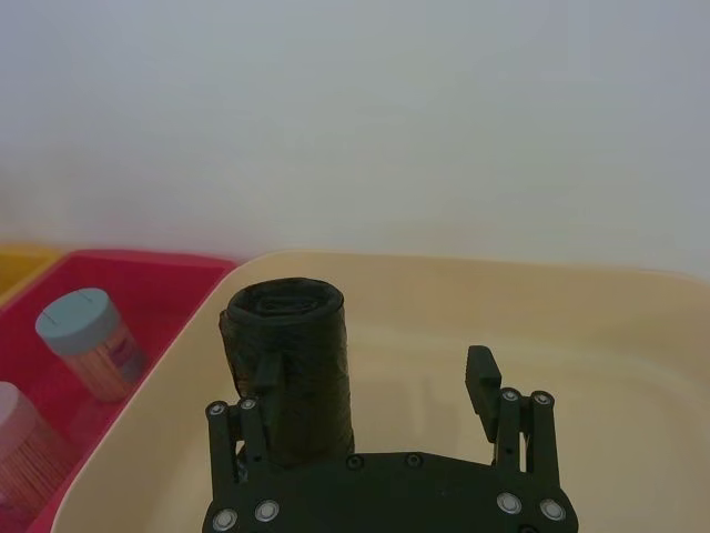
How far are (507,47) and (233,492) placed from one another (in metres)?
0.25

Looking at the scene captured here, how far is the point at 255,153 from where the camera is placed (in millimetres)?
316

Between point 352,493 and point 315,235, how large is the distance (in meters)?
0.26

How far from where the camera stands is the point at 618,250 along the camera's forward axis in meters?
0.29

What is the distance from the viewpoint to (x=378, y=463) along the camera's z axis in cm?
11.1

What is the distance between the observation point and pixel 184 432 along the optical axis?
0.955 ft

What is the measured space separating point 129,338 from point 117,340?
15 mm

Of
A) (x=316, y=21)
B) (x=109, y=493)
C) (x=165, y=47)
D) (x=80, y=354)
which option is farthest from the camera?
(x=80, y=354)

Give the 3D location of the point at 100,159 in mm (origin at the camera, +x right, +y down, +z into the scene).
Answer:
(-208, -87, 354)

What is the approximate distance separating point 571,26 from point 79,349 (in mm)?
367

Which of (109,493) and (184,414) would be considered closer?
(109,493)

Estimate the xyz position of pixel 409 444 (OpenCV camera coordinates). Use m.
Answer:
(0.037, 0.122, 0.297)

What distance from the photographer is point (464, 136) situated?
273mm

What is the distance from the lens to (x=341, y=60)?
263mm

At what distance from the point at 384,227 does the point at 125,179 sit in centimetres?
21.8

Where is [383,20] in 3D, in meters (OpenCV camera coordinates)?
(0.016, -0.138, 0.245)

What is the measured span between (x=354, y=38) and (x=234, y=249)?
0.20 meters

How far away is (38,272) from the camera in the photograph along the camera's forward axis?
0.38m

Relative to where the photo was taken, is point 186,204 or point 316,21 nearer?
point 316,21

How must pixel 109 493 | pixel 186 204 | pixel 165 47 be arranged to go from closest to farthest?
pixel 109 493 < pixel 165 47 < pixel 186 204

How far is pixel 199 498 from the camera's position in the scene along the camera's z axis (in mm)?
280

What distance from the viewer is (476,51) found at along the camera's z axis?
243 millimetres

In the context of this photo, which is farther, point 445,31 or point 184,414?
point 184,414
